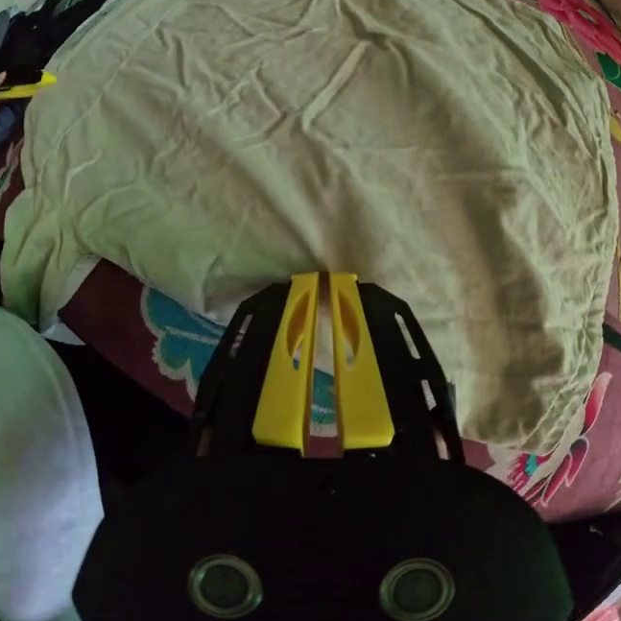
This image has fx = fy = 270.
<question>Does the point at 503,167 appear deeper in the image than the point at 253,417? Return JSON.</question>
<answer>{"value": true}</answer>
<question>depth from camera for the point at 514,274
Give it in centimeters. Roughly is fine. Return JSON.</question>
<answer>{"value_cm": 16}</answer>
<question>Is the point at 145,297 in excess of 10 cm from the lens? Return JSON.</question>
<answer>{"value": true}</answer>
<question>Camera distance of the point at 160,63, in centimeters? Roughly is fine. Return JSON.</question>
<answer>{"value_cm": 19}</answer>
